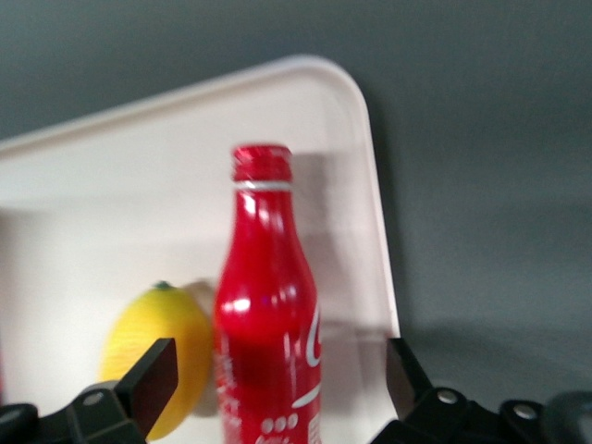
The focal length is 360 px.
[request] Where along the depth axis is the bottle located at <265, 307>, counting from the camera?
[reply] roughly 16cm
